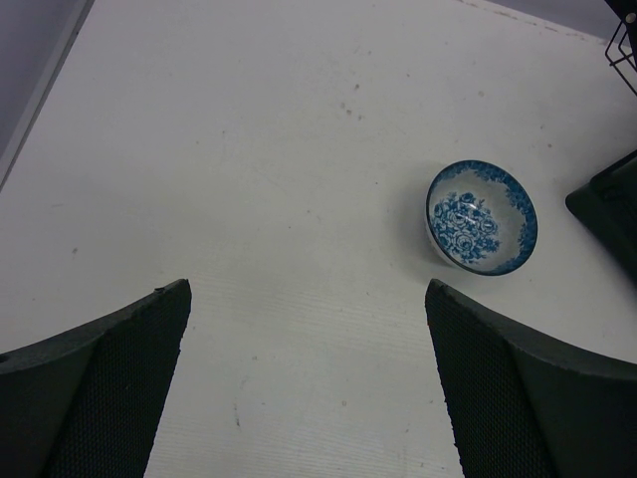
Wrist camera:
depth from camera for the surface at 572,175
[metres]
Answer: 0.475
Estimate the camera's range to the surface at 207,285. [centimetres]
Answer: 36.2
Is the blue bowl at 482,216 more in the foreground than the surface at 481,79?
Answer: Yes.
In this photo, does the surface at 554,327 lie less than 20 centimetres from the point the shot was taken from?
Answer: No.
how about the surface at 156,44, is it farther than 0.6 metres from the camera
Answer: No.
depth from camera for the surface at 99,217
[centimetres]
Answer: 36.1
